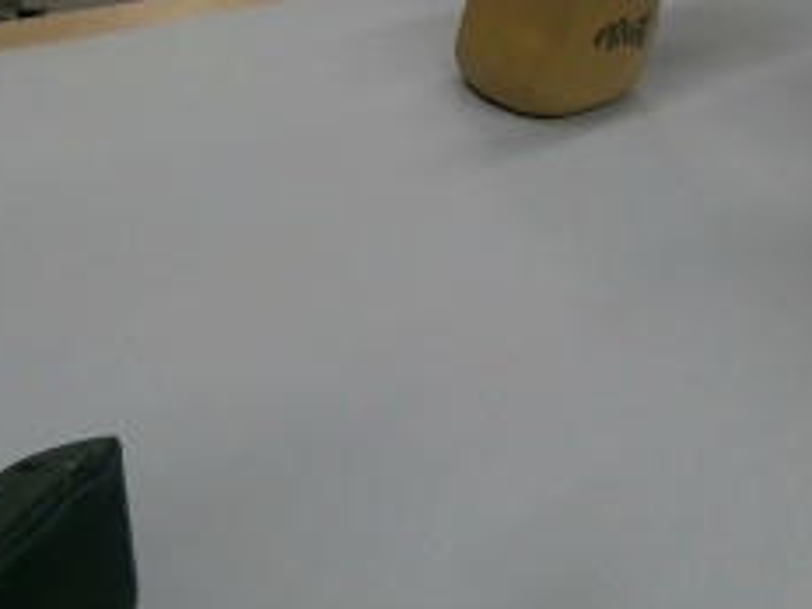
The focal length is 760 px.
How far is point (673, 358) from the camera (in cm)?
21.4
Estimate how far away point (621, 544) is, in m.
0.168
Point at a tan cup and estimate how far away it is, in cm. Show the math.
Location: (551, 54)
Opposite edges: (460, 57), (645, 57)
Apparent size = 645 - 460 = 185 px
Actual size ≈ 7.7 cm
Distance = focal length * actual size / apparent size = 760 * 7.7 / 185 = 31.6 cm
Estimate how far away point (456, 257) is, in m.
0.242
